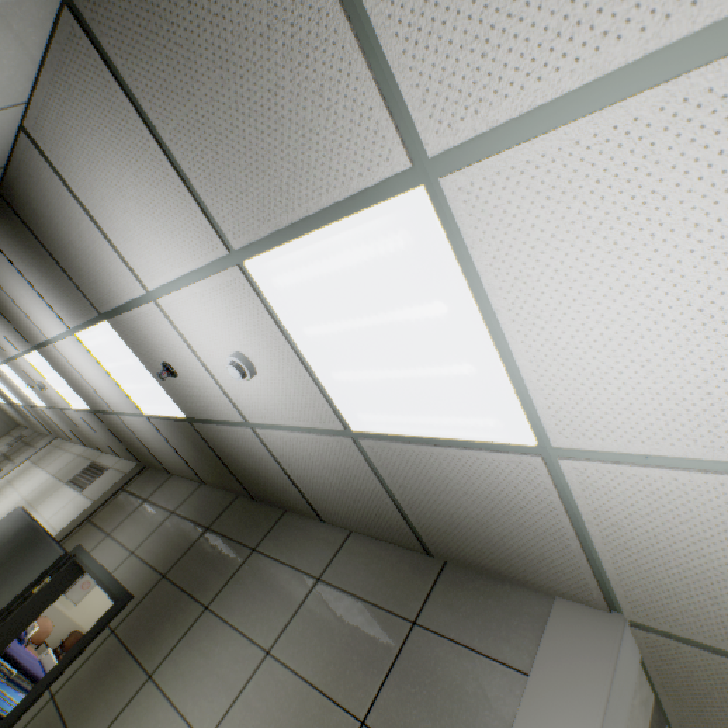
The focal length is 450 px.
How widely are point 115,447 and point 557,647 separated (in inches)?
254

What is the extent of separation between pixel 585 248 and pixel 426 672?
207cm

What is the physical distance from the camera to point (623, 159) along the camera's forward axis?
2.90 feet

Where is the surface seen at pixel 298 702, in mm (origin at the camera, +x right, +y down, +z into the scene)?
(-334, 1734, 2346)

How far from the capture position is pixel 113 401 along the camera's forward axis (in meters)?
4.84

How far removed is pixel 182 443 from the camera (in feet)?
14.1

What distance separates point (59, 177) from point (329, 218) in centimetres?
178

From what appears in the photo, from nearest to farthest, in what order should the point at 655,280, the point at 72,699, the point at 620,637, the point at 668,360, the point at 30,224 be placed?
the point at 655,280, the point at 668,360, the point at 620,637, the point at 30,224, the point at 72,699

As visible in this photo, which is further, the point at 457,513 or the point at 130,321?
the point at 130,321

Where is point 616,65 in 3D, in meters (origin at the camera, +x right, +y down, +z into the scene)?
(0.46, -0.54, 0.80)

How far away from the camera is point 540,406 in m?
1.43

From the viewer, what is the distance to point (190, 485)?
505 cm

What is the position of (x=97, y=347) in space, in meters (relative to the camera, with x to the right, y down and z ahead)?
(-2.28, -0.14, 3.90)

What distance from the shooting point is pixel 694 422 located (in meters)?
1.15

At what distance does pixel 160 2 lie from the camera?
1.29 m

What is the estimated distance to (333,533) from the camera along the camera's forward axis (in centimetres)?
326

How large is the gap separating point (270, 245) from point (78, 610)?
12579 mm

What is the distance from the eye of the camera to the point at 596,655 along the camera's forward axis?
6.03ft

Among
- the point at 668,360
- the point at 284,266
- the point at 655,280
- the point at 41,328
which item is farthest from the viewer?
the point at 41,328

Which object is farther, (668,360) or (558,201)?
(668,360)

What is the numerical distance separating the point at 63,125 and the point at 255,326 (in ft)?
3.95

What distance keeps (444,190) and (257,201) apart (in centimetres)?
74

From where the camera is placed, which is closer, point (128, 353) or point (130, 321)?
point (130, 321)
